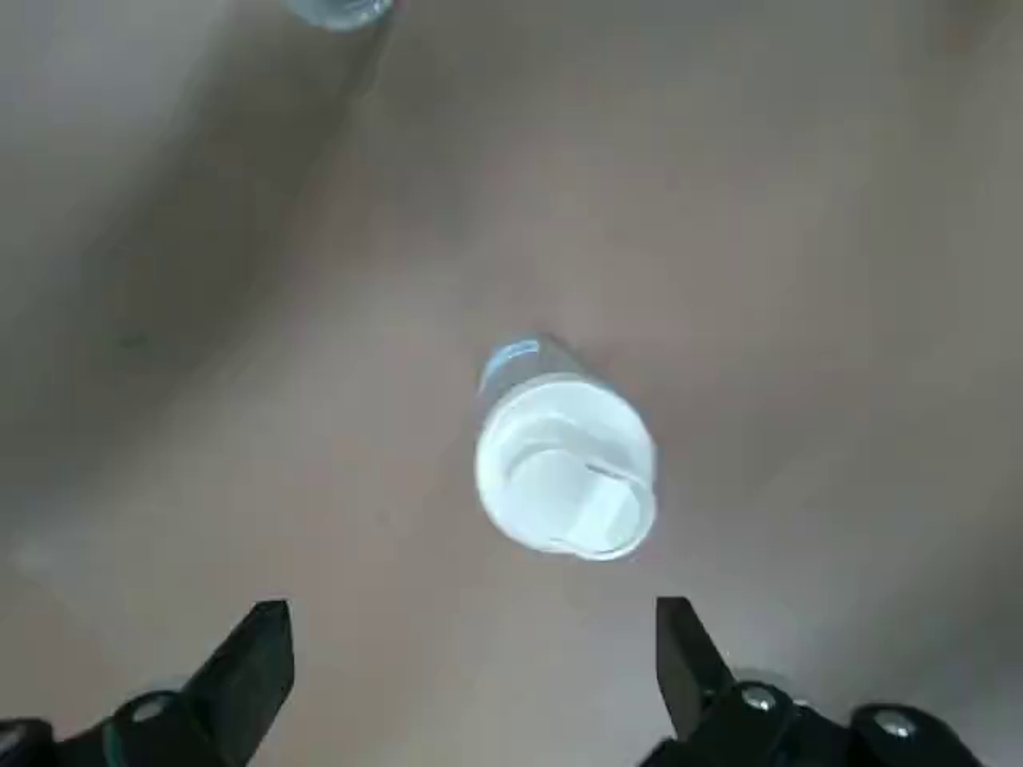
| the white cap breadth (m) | 0.058 |
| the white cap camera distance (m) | 0.189 |
